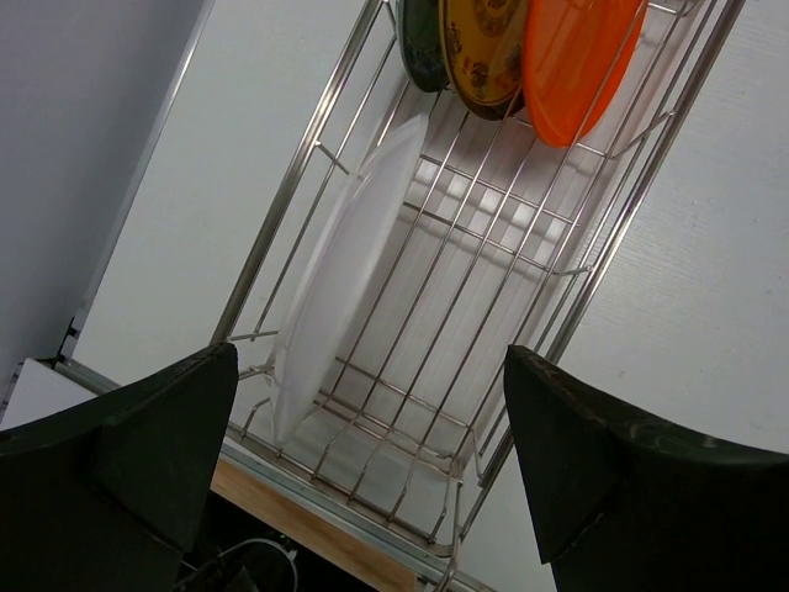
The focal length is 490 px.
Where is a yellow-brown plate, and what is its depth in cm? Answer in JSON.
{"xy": [487, 49], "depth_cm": 31.3}
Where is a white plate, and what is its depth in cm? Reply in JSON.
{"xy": [353, 267], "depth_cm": 18.7}
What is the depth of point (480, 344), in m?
0.383
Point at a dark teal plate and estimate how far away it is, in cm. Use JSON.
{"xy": [422, 42], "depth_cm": 28.9}
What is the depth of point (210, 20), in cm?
43.4
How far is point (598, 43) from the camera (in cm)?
33.6
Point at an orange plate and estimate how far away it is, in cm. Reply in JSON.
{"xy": [581, 62], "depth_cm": 33.8}
